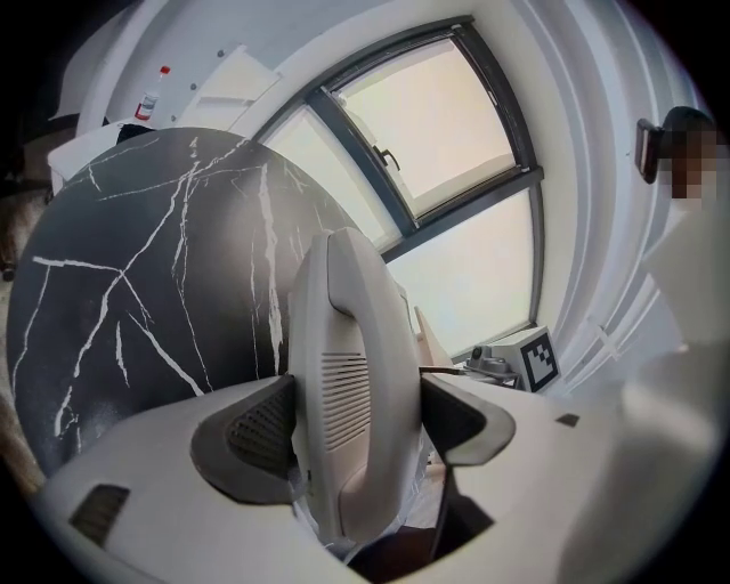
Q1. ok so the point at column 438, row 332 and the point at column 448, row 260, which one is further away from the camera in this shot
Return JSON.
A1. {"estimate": "point at column 438, row 332"}

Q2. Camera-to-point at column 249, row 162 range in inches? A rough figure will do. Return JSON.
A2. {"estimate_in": 9}

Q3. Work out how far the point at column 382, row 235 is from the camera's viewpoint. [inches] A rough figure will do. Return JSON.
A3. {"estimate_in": 39}

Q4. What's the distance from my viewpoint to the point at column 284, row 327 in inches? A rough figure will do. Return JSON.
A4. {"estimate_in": 6}

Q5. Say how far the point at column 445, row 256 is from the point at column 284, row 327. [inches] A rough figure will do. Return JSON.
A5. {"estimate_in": 45}

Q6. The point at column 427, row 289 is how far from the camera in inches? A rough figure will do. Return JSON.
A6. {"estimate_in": 50}

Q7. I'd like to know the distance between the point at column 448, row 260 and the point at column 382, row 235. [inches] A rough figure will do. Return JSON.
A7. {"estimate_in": 20}

